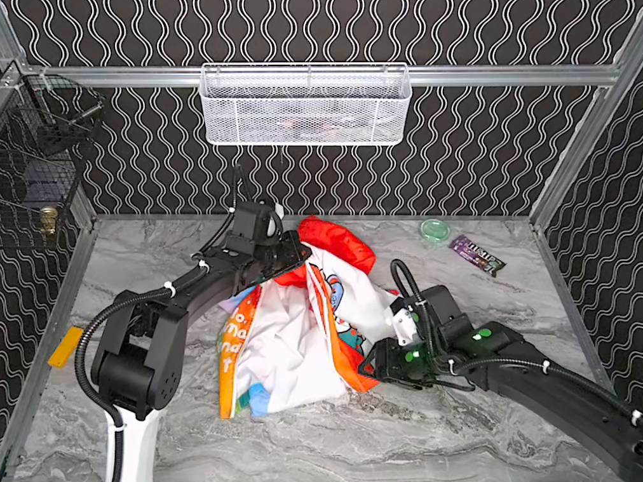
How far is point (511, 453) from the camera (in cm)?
85.6
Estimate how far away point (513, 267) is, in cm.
112.4
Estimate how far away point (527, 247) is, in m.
1.163
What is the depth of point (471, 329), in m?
0.667
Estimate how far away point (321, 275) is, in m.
0.967
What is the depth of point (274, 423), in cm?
89.0
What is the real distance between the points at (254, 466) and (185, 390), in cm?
20.1
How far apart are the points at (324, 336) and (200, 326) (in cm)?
28.3
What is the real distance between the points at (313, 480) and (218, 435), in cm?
19.1
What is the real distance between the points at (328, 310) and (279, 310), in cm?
11.2
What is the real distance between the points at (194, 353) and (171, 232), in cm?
35.9
